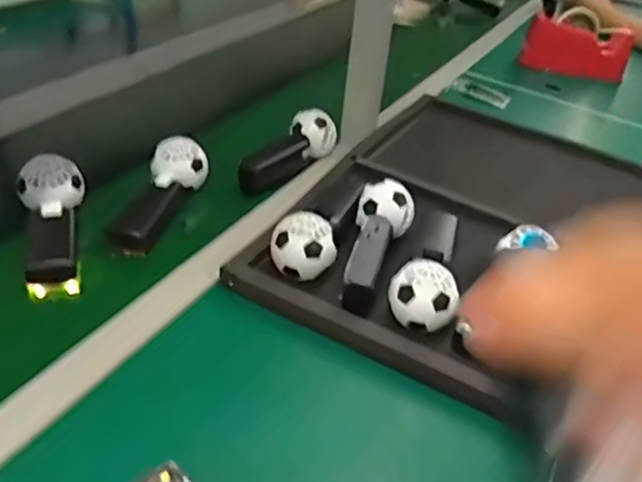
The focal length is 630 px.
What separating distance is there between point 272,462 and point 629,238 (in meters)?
0.492

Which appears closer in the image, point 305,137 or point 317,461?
point 317,461

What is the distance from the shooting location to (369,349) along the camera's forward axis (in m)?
0.563

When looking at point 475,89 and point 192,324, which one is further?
point 475,89

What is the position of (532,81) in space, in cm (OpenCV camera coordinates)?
(46.3, -34.9, 136.5)

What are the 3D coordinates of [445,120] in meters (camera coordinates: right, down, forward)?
(0.202, -0.195, 1.021)

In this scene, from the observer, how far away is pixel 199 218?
0.757 m

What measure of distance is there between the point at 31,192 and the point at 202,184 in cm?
18.4

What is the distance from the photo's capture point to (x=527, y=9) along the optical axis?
1286 mm

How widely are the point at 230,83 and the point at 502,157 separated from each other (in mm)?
698

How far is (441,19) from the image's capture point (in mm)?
1655

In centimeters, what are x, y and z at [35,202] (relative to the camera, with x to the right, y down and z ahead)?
(-30.1, -4.1, 67.6)

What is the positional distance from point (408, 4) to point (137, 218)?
1308 millimetres

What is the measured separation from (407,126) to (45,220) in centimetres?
64.0

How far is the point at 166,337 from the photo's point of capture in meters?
0.642

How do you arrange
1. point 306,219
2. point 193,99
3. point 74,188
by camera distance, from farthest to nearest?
point 193,99, point 74,188, point 306,219

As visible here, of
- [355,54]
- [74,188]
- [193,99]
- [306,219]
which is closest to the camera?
[306,219]

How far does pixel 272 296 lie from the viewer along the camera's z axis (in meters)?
0.594

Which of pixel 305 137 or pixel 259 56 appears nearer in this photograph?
pixel 305 137

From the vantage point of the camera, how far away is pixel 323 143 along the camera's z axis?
838 millimetres

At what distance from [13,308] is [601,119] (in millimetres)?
1017

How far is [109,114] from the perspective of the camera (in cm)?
150.8

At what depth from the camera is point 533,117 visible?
1215 mm
